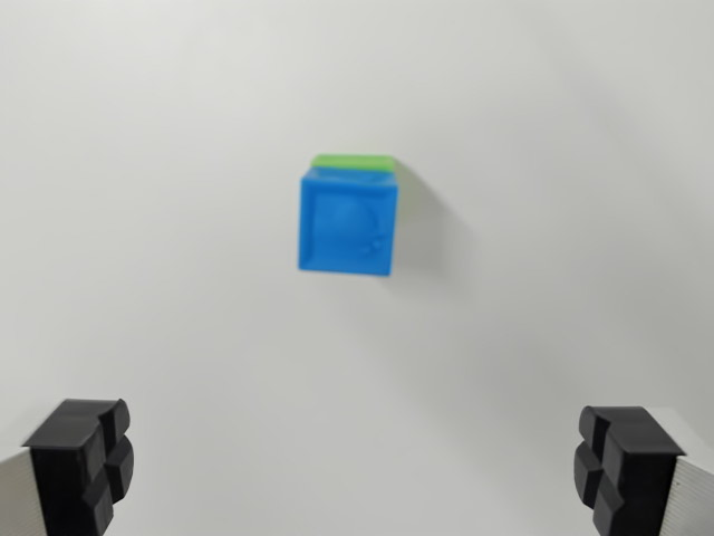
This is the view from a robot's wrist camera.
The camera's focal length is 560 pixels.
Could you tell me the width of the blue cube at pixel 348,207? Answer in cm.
Probably around 5.3 cm.
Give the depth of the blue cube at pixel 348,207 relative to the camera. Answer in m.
Close to 0.317 m.
